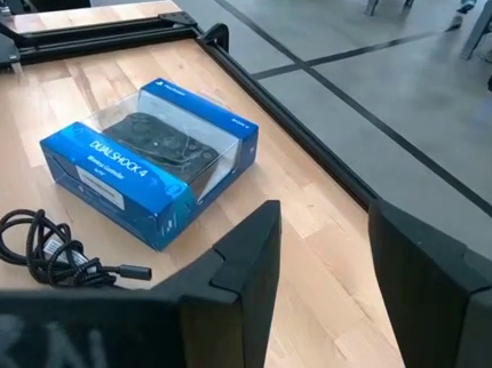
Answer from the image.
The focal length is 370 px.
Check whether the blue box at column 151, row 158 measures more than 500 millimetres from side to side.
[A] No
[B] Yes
A
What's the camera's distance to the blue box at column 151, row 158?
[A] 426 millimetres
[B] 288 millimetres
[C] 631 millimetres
A
